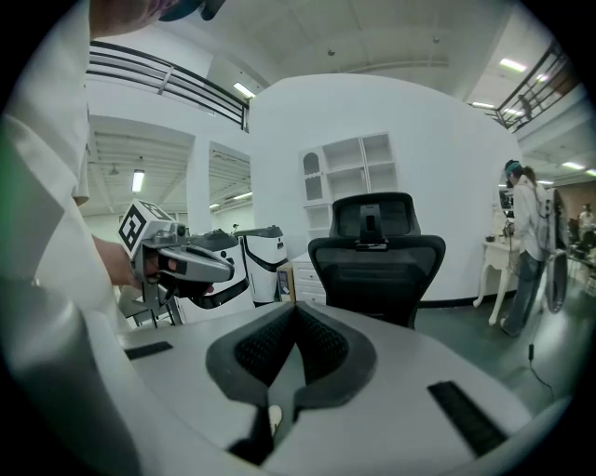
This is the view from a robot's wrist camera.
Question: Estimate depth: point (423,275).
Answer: 0.39 m

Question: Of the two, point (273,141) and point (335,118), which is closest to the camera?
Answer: point (335,118)

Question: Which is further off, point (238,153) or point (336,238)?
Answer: point (238,153)

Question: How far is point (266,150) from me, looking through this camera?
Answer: 1.94 m

